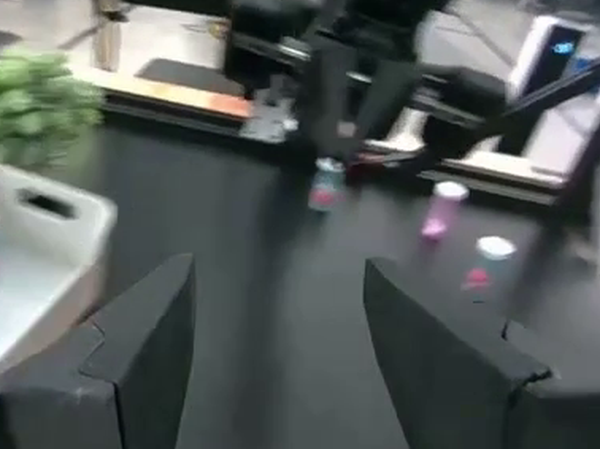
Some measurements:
(1) gripper has to go right for the white bin @ (42, 238)? True or false?
Solution: false
(2) Need depth of the white bin @ (42, 238) from the camera.
Solution: about 17.2 in
